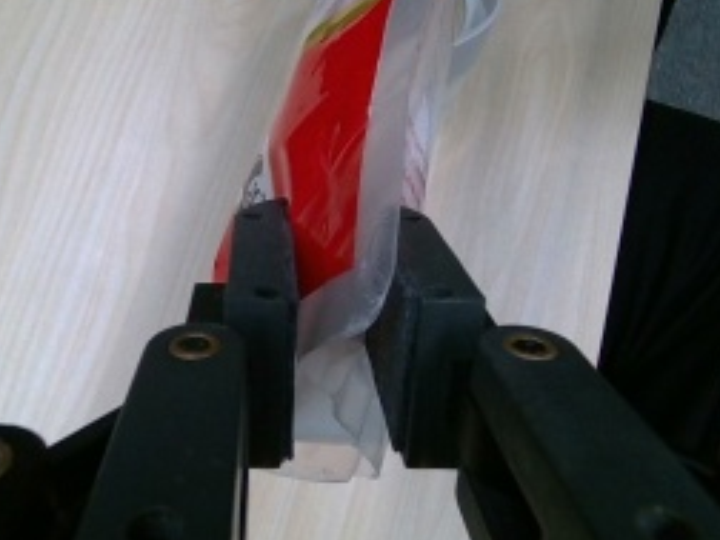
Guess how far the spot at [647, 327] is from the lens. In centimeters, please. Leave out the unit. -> 43
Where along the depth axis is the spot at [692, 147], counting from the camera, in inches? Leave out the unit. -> 18
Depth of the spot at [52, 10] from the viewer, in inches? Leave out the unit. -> 14
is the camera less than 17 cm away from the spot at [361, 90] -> yes
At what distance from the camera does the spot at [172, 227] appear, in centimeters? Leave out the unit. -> 34
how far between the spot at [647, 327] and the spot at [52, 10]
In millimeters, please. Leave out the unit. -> 436
